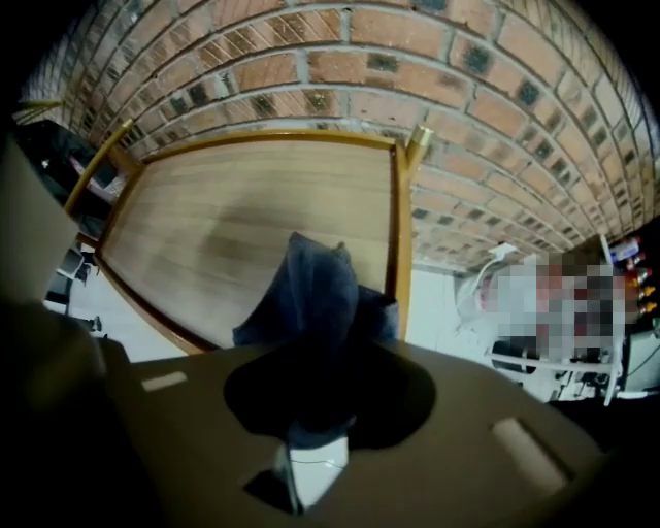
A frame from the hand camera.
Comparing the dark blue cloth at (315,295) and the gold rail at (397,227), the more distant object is the gold rail.
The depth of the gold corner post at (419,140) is 13.4cm.
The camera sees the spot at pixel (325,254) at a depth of 11.1cm.
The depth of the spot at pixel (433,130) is 18.2cm.
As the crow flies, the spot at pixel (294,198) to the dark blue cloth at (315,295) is 10.4cm.
